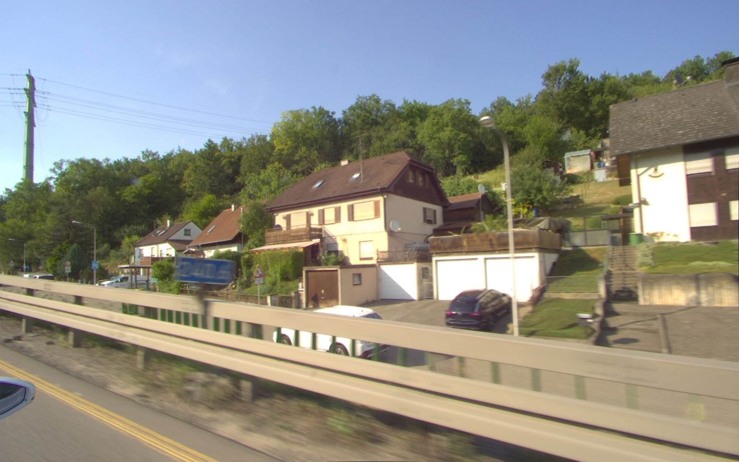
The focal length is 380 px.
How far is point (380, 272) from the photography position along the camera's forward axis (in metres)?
24.9

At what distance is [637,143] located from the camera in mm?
23129

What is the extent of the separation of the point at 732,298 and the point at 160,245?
190 feet

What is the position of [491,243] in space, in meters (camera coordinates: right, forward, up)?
(6.65, 20.74, -0.28)

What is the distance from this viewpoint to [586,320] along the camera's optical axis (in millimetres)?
12564

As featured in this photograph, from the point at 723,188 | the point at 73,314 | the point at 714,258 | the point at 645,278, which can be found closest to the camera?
the point at 73,314

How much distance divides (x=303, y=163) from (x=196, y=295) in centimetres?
7629

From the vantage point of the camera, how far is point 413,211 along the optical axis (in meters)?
29.4

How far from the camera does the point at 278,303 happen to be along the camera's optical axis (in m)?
24.0

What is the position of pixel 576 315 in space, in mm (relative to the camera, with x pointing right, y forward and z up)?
(7884, 14401, -2836)

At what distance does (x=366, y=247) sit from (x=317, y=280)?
5.40 meters

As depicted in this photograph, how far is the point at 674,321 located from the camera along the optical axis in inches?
548

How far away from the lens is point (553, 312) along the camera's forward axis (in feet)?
48.7

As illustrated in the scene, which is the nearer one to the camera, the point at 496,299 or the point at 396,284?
the point at 496,299

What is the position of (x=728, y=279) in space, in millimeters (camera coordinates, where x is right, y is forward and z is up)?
(13707, 14467, -1529)

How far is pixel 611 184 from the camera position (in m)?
39.9

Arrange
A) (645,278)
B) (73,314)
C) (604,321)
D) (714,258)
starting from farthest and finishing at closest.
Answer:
1. (714,258)
2. (645,278)
3. (604,321)
4. (73,314)

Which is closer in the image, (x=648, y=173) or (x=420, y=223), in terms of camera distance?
(x=648, y=173)

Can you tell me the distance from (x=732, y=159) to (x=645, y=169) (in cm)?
388

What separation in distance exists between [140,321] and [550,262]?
69.1 ft

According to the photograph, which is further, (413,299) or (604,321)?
(413,299)

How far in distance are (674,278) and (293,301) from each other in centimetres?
1923

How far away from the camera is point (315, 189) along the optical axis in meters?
32.3
